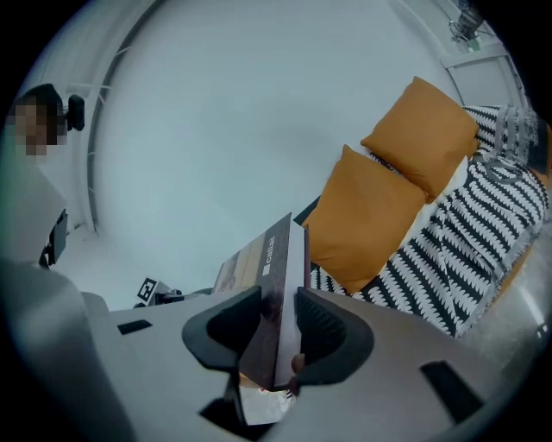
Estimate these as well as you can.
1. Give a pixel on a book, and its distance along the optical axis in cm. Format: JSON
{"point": [274, 284], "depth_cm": 11.0}
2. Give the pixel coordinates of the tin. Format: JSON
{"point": null}
